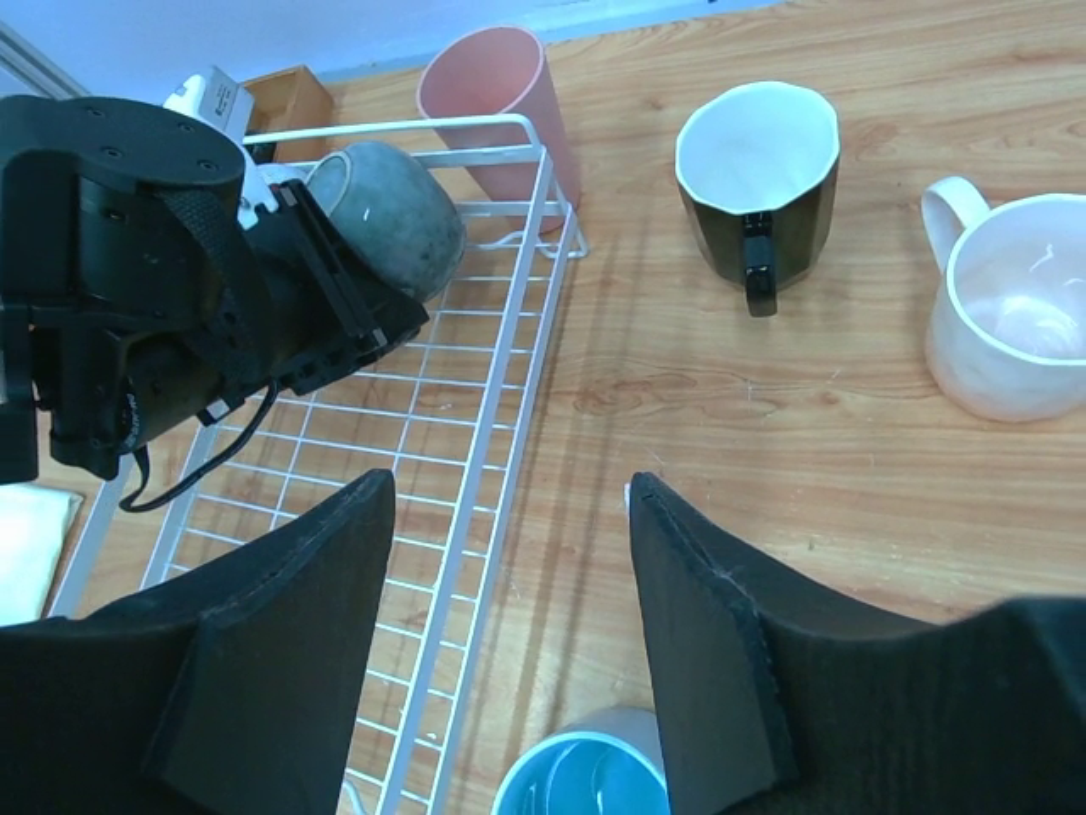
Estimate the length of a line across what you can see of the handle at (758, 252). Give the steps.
Real size ≈ 5.3 cm
Edge pixels: (757, 213), (762, 316)
Size in pixels = √((762 − 757)² + (316 − 213)²) = 103 px
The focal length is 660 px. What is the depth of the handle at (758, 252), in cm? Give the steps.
Distance = focal length × real size / size in pixels = 660 × 5.3 / 103 = 34.0 cm
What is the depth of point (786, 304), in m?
0.42
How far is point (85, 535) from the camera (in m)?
0.42
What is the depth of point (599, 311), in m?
0.47
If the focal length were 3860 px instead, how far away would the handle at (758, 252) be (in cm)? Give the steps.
Distance = focal length × real size / size in pixels = 3860 × 5.3 / 103 = 198.6 cm
